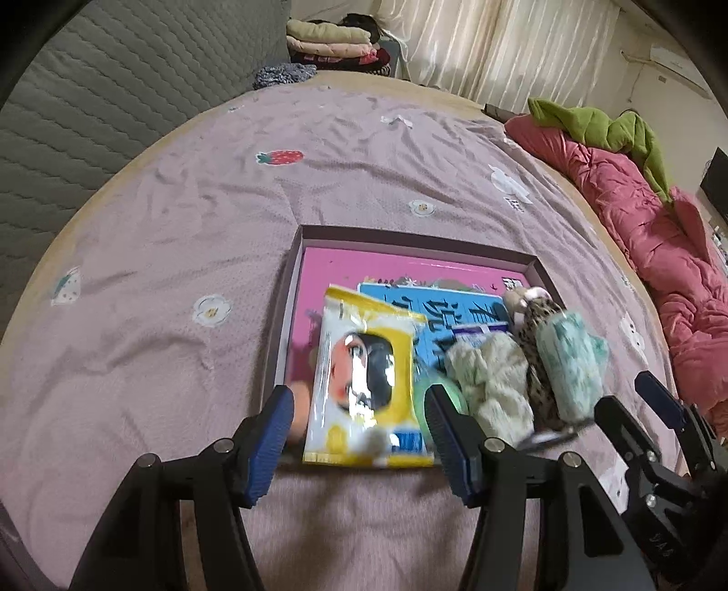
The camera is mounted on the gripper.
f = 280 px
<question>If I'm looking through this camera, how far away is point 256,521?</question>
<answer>About 12.8 cm</answer>
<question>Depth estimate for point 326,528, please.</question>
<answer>About 13.7 cm</answer>
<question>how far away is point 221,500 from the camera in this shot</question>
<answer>About 4.8 cm</answer>
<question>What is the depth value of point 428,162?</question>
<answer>About 46.2 cm</answer>
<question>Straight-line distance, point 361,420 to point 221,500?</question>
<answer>About 10.0 cm</answer>
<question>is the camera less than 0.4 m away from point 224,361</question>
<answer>Yes</answer>
